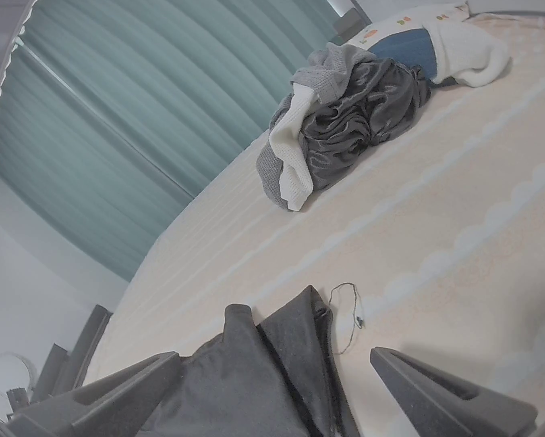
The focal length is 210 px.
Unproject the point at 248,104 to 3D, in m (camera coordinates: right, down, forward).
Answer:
(-0.161, -0.797, 1.384)

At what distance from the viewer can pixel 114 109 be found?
135.1cm

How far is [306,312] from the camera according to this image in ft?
0.482

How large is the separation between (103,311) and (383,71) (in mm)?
2880

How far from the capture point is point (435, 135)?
0.639 feet

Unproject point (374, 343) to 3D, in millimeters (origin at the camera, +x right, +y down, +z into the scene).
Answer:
(64, 75, 107)

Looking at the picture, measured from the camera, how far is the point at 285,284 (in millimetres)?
201

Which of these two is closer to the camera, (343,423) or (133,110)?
(343,423)

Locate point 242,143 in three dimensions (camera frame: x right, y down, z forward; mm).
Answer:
(-219, -557, 1514)

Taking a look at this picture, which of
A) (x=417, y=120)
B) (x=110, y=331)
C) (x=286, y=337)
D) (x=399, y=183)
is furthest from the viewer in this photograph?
(x=110, y=331)

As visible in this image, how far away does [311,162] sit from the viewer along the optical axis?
259 millimetres

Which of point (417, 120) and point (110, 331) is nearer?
point (417, 120)

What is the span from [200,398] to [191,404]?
0.018 m

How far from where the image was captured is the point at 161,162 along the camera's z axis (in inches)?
62.36

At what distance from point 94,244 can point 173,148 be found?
1626mm

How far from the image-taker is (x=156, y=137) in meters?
1.488

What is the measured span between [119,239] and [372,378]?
2577 millimetres

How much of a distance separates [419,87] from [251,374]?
0.398 meters

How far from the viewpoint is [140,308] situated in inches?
22.02

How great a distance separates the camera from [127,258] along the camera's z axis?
2127mm

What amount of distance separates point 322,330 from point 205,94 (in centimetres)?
163.1

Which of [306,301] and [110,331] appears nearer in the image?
[306,301]

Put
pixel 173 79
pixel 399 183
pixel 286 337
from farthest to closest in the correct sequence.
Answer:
pixel 173 79, pixel 399 183, pixel 286 337
